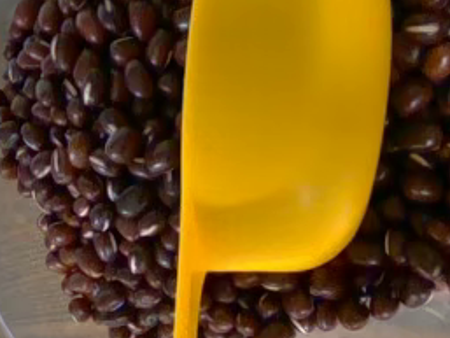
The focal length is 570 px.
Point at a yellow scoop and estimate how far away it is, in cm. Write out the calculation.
Location: (286, 97)
Edge pixels: (182, 167), (371, 183)
Apparent size = √((371 − 182)² + (183 − 167)²) = 190 px
Real size ≈ 3.0 cm
Distance = focal length × real size ÷ apparent size = 570 × 3.0 ÷ 190 = 9.0 cm
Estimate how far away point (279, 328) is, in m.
0.119
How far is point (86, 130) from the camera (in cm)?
12.1
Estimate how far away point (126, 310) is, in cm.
13.5
